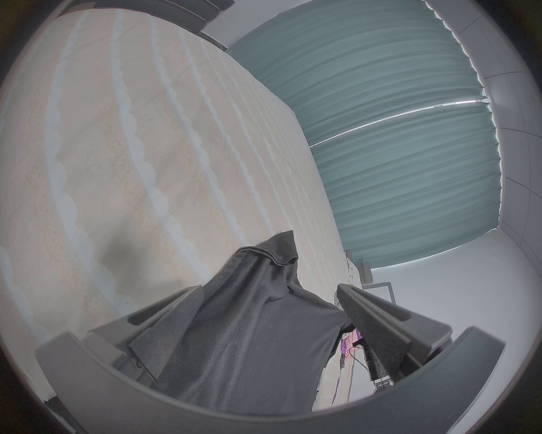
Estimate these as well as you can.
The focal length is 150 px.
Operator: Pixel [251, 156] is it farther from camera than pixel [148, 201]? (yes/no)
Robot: yes
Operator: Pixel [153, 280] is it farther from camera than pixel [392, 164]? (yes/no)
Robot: no
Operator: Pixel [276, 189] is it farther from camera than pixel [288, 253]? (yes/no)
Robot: yes
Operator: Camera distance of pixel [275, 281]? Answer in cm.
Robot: 22 cm
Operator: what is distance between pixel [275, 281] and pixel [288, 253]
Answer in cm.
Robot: 5 cm
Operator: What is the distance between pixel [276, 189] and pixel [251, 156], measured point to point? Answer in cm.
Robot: 9 cm
